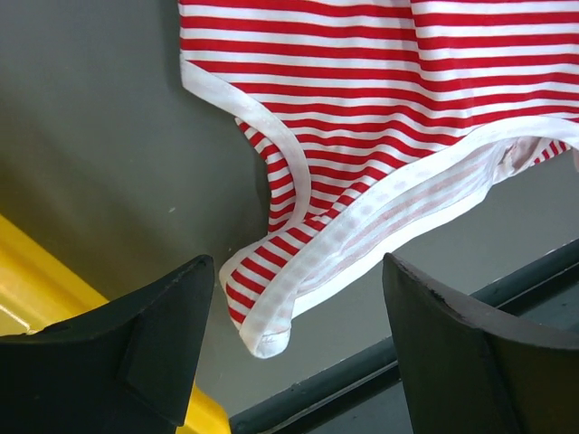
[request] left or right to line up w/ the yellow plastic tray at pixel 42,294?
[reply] left
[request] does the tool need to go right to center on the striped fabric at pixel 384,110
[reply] yep
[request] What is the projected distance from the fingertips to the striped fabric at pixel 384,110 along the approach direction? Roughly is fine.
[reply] roughly 0.07 m
